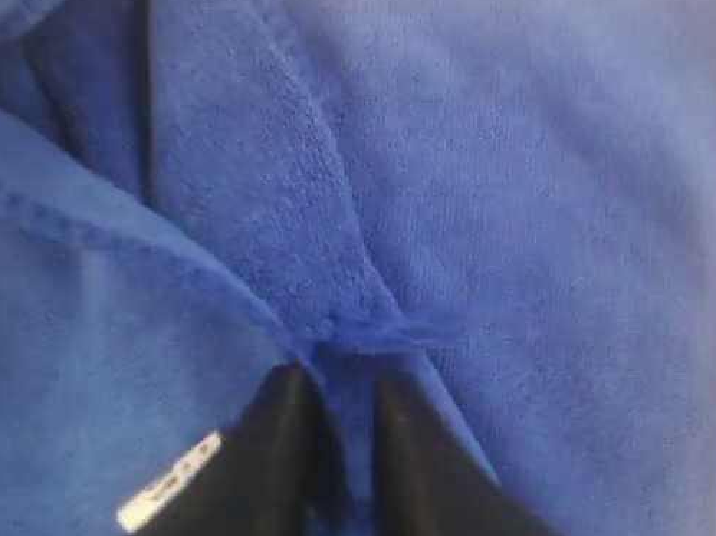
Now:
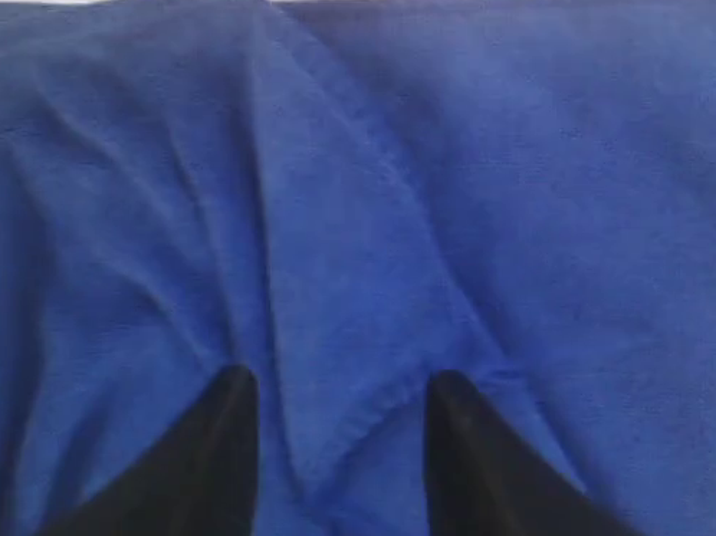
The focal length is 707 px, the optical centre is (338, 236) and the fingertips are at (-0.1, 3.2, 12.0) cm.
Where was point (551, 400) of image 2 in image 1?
[446, 355]
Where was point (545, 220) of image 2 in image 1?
[441, 174]
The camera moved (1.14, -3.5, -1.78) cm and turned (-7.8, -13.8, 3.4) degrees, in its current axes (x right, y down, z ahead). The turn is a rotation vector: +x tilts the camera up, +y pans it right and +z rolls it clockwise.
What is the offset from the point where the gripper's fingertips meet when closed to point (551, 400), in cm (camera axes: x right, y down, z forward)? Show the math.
In image 1: (446, 355)
Lens distortion: small
Without the rotation = (446, 355) rotated by (7.8, 13.8, -3.4) degrees = (633, 250)
Shift in y = 250 - 400 = -150 px
Pixels from centre = 250 - 236 = 14 px
Depth = (focal length · move down - pixels from centre · move ahead) / shift = (707 · (-3.5) - 14 · (-1.78)) / (-150) = (-2474.5 - (-24.92)) / (-150) = -2449.58 / (-150) = 16.3 cm
Right of the camera = (x - centre x) · depth / focal length = (551 - 338) · 16.3 / 707 = 4.9 cm
Down from the camera = (y - centre y) · depth / focal length = (400 - 236) · 16.3 / 707 = 3.8 cm
Offset = (right, down, depth) - fingertips = (4.9, 3.8, 16.3) - (-0.1, 3.2, 12.0) = (5.0, 0.6, 4.3) cm
Between the fingers? no
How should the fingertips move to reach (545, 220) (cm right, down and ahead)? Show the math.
In image 1: (441, 174)
Lens distortion: small
Without the rotation = (441, 174) rotated by (7.8, 13.8, -3.4) degrees = (622, 55)
Shift in y = 55 - 220 = -165 px
Pixels from centre = 55 - 236 = -181 px
Depth = (focal length · move down - pixels from centre · move ahead) / shift = (707 · (-3.5) - (-181) · (-1.78)) / (-165) = (-2474.5 - 322.18) / (-165) = -2796.68 / (-165) = 16.9 cm
Right of the camera = (x - centre x) · depth / focal length = (545 - 338) · 16.9 / 707 = 4.9 cm
Down from the camera = (y - centre y) · depth / focal length = (220 - 236) · 16.9 / 707 = -0.4 cm
Offset = (right, down, depth) - fingertips = (4.9, -0.4, 16.9) - (-0.1, 3.2, 12.0) = (5.0, -3.6, 4.9) cm
Between the fingers? no
